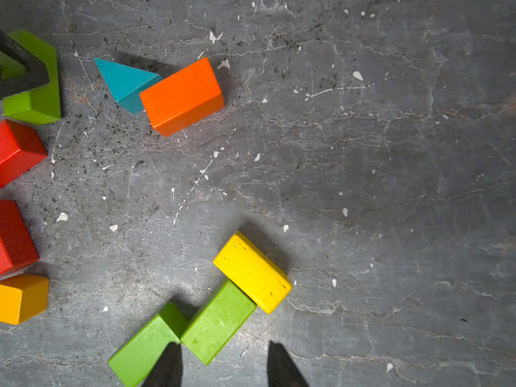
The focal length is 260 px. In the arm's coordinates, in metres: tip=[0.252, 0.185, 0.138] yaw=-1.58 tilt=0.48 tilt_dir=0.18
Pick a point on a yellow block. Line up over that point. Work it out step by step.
Yellow block: pixel (254, 273)
Spot straight below the gripper: (244, 279)
Error right in the picture ~ 0.008 m
Error up in the picture ~ 0.005 m
Picture right, in the arm's axes = (cos(yaw), sin(yaw)) = (cos(-1.58), sin(-1.58)) = (-0.009, -1.000)
Picture up, in the arm's axes = (-sin(yaw), cos(yaw)) = (1.000, -0.009)
Move = error right * picture right + error up * picture up = 0.008 * (-0.009, -1.000) + 0.005 * (1.000, -0.009) = (0.005, -0.008) m
New position = tip + move = (0.252, 0.185) + (0.005, -0.008) = (0.257, 0.177) m
Length of the move = sqrt(0.005**2 + (-0.008)**2) = 0.009 m
Already lined up (within 0.02 m)? 0.009 < 0.02, so yes
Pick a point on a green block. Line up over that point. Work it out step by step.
Green block: pixel (226, 309)
Spot straight below the gripper: (244, 279)
Error right in the picture ~ -0.014 m
Error up in the picture ~ -0.022 m
Picture right, in the arm's axes = (cos(yaw), sin(yaw)) = (cos(-1.58), sin(-1.58)) = (-0.009, -1.000)
Picture up, in the arm's axes = (-sin(yaw), cos(yaw)) = (1.000, -0.009)
Move = error right * picture right + error up * picture up = -0.014 * (-0.009, -1.000) + (-0.022) * (1.000, -0.009) = (-0.022, 0.014) m
New position = tip + move = (0.252, 0.185) + (-0.022, 0.014) = (0.230, 0.199) m
Length of the move = sqrt((-0.022)**2 + 0.014**2) = 0.026 m
Already lined up (within 0.02 m)? 0.026 >= 0.02, so no
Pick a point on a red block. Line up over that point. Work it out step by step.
Red block: pixel (9, 150)
Spot straight below the gripper: (244, 279)
Error right in the picture ~ -0.195 m
Error up in the picture ~ 0.096 m
Picture right, in the arm's axes = (cos(yaw), sin(yaw)) = (cos(-1.58), sin(-1.58)) = (-0.009, -1.000)
Picture up, in the arm's axes = (-sin(yaw), cos(yaw)) = (1.000, -0.009)
Move = error right * picture right + error up * picture up = -0.195 * (-0.009, -1.000) + 0.096 * (1.000, -0.009) = (0.098, 0.194) m
New position = tip + move = (0.252, 0.185) + (0.098, 0.194) = (0.350, 0.379) m
Length of the move = sqrt(0.098**2 + 0.194**2) = 0.217 m
Already lined up (within 0.02 m)? 0.217 >= 0.02, so no
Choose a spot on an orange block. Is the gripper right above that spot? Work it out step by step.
Orange block: pixel (184, 98)
Spot straight below the gripper: (244, 279)
Error right in the picture ~ -0.046 m
Error up in the picture ~ 0.130 m
Picture right, in the arm's axes = (cos(yaw), sin(yaw)) = (cos(-1.58), sin(-1.58)) = (-0.009, -1.000)
Picture up, in the arm's axes = (-sin(yaw), cos(yaw)) = (1.000, -0.009)
Move = error right * picture right + error up * picture up = -0.046 * (-0.009, -1.000) + 0.130 * (1.000, -0.009) = (0.130, 0.045) m
New position = tip + move = (0.252, 0.185) + (0.130, 0.045) = (0.382, 0.230) m
Length of the move = sqrt(0.130**2 + 0.045**2) = 0.138 m
Lined up (within 0.02 m)? 0.138 >= 0.02, so no
